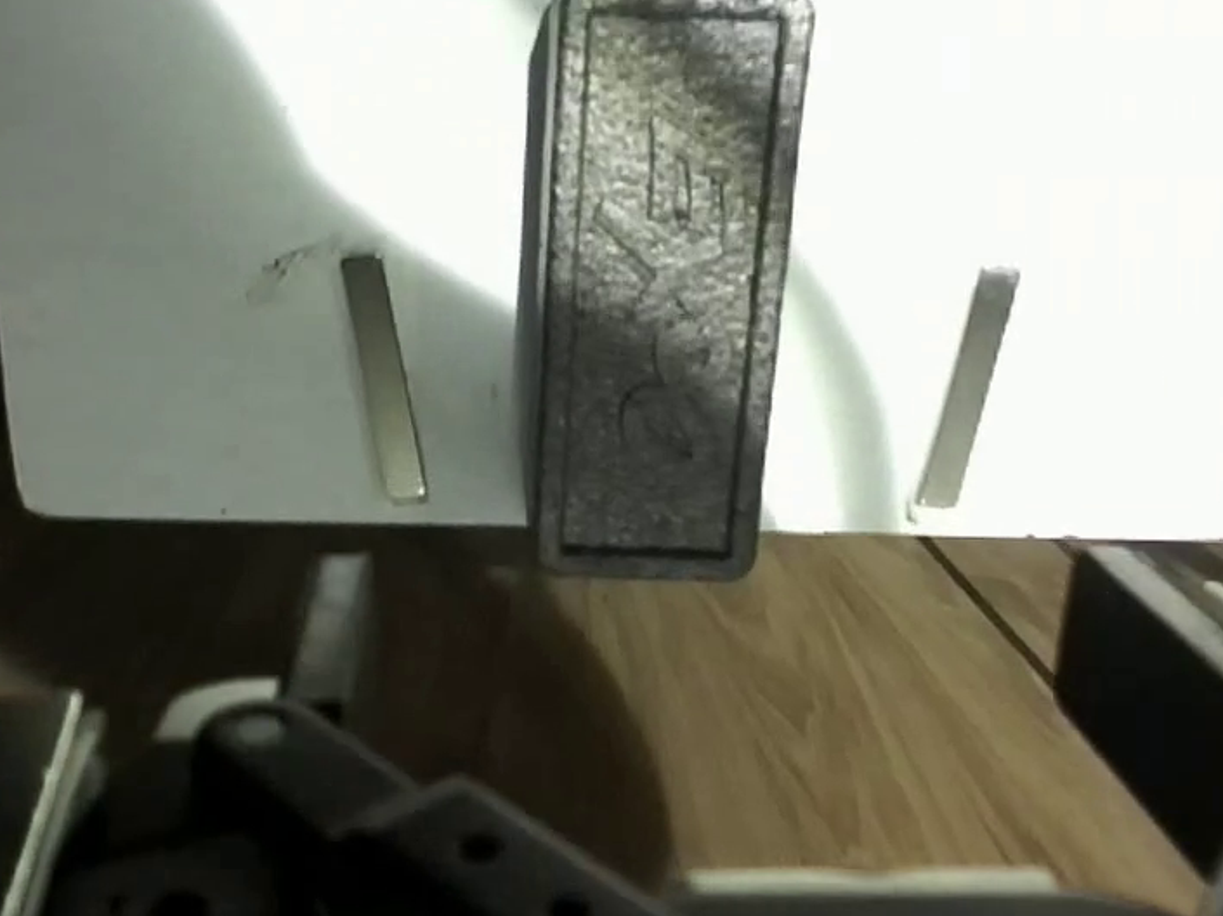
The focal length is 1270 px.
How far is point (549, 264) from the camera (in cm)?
27.3
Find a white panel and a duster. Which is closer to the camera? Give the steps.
White panel: at (170, 363), depth ≈ 30.7 cm
Duster: at (668, 274), depth ≈ 27.3 cm
Depths: 27.3 < 30.7
Closer: duster
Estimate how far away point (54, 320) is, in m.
0.306
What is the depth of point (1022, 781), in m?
0.580
